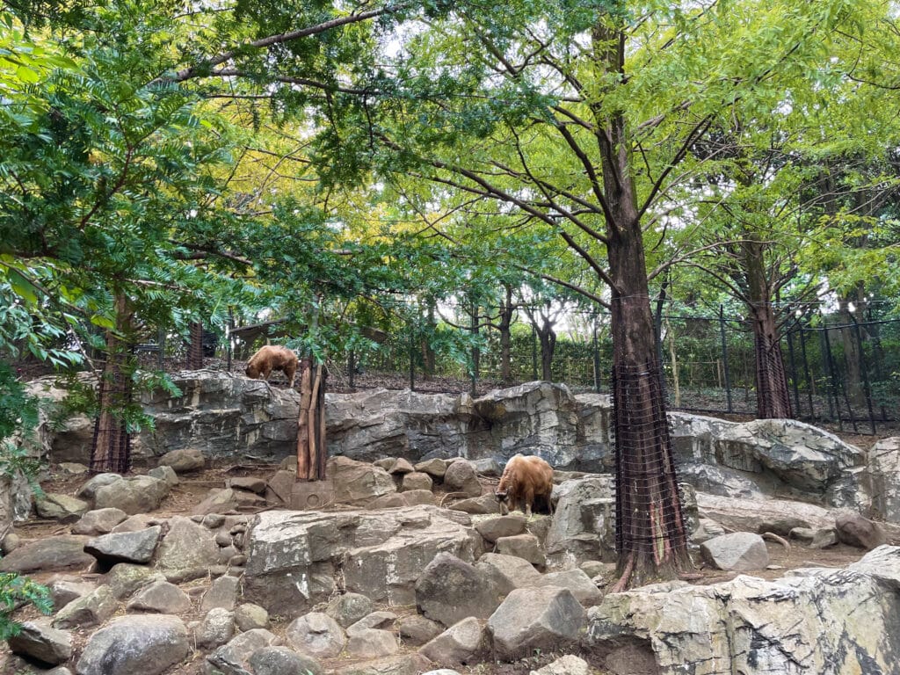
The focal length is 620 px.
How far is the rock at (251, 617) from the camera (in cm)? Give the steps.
Opposite edges: (233, 617), (269, 617)
Actual span ≈ 32.8 cm
Span in pixels = 269 - 233 = 36 px
Distance from the camera = focal length × actual span / span in pixels = 620 × 32.8 / 36 = 564.9 cm
